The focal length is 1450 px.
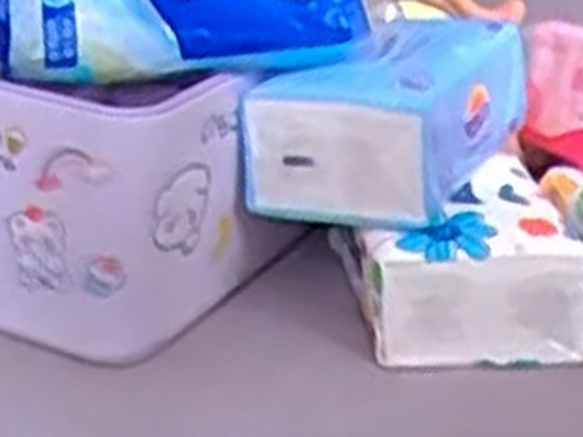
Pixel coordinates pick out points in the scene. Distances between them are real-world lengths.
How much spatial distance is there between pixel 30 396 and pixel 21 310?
37 millimetres

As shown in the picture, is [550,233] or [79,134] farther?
[550,233]

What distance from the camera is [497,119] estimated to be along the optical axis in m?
0.680

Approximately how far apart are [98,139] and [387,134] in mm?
120

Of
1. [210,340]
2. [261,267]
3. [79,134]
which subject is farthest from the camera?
[261,267]

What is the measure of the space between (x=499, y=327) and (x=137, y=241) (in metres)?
0.160

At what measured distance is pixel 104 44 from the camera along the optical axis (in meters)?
0.593

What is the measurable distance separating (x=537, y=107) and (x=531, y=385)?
16.7cm

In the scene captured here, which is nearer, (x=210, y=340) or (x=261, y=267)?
(x=210, y=340)

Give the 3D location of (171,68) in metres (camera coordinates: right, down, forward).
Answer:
(-0.051, -0.063, 0.610)

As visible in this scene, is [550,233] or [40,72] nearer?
[40,72]

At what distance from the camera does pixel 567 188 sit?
2.356 feet

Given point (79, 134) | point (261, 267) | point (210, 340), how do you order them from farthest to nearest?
1. point (261, 267)
2. point (210, 340)
3. point (79, 134)

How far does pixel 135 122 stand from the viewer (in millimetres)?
577

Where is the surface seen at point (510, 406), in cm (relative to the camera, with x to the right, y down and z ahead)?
(9.4, 8.0, 63.2)

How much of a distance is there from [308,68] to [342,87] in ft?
0.057

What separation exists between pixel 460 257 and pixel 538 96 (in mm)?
159

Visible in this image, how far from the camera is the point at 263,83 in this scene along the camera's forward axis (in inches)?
24.95

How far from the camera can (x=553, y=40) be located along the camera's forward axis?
0.735 meters

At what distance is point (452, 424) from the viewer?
0.621 metres

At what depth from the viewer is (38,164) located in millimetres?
593

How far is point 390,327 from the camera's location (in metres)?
0.626

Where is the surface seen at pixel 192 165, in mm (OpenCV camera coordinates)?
(-42, -22, 614)
